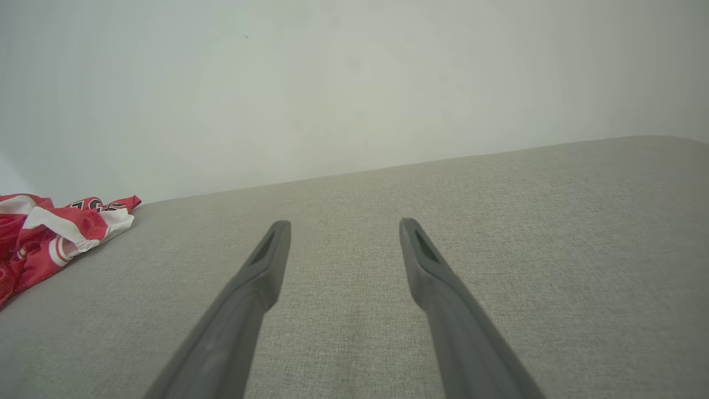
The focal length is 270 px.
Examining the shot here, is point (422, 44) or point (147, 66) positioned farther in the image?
point (147, 66)

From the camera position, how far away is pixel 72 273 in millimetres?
372

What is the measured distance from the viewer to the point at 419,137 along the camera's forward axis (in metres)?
0.574

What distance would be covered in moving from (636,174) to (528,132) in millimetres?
279

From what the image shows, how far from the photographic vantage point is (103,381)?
21.4 centimetres

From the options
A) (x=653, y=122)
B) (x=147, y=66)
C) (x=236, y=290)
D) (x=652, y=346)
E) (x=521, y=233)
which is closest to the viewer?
(x=236, y=290)

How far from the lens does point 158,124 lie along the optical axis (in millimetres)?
664

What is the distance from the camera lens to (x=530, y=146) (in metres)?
0.542

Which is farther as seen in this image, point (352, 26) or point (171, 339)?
point (352, 26)

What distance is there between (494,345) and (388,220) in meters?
0.242

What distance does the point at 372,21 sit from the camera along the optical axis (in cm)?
48.2

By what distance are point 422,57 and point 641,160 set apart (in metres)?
0.368

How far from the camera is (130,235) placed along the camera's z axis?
0.438 m

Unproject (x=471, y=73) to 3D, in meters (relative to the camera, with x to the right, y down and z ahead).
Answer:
(0.213, -0.271, 0.498)

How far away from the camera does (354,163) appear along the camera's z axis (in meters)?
0.631

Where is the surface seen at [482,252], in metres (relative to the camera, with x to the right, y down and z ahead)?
(0.108, 0.027, 0.234)

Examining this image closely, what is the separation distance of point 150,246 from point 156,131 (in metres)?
0.447

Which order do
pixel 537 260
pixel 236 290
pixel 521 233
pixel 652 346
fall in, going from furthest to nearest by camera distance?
pixel 521 233 → pixel 537 260 → pixel 652 346 → pixel 236 290

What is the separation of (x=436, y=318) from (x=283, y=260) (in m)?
0.055

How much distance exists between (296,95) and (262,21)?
0.457ft

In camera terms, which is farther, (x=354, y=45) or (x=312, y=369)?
(x=354, y=45)

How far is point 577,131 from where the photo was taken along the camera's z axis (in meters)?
0.513

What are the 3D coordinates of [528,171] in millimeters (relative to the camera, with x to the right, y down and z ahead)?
(213, -61, 334)
